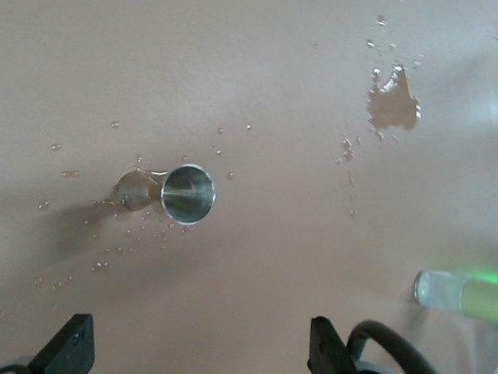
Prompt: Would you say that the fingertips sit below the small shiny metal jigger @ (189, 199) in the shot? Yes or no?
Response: yes

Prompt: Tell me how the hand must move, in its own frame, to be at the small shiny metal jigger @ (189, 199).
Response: left 2.0 centimeters; up 4.7 centimeters; forward 14.8 centimeters

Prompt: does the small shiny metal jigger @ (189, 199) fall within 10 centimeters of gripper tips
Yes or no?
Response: no

